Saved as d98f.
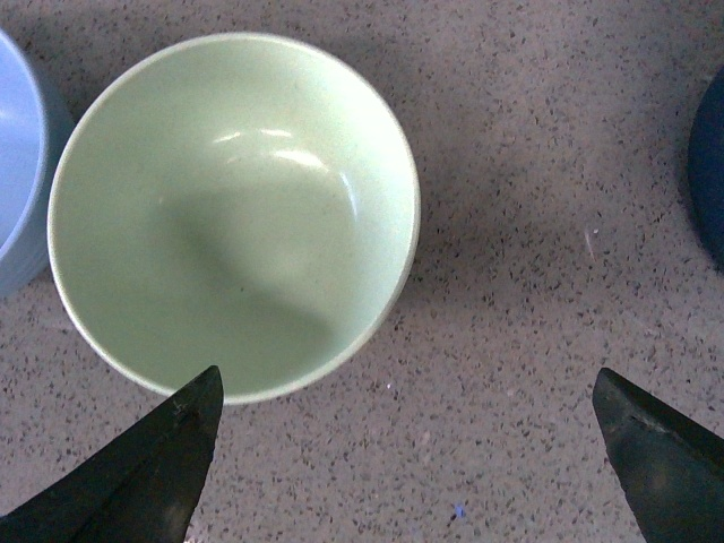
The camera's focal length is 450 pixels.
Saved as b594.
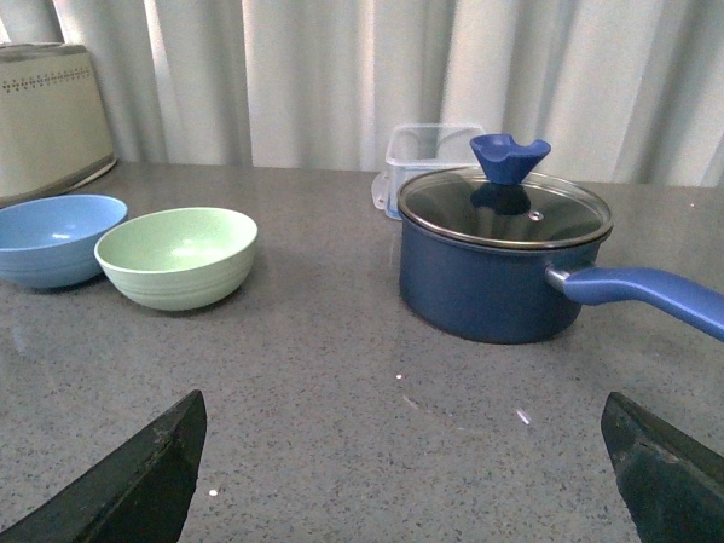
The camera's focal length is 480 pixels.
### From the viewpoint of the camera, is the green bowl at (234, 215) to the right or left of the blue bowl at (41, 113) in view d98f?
right

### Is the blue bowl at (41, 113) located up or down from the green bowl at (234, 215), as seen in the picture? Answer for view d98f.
up

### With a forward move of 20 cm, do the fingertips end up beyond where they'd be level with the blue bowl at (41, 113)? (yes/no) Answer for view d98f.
yes

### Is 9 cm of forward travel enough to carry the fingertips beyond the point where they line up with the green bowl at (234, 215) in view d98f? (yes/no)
no

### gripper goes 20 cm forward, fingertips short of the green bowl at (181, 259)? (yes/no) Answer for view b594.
yes

